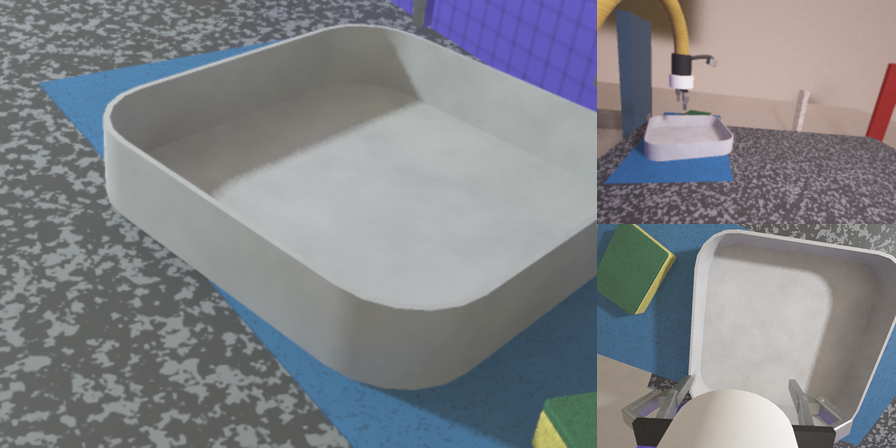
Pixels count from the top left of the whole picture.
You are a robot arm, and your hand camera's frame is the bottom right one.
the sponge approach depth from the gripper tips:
91 mm.
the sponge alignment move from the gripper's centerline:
Left 158 mm, then up 122 mm.
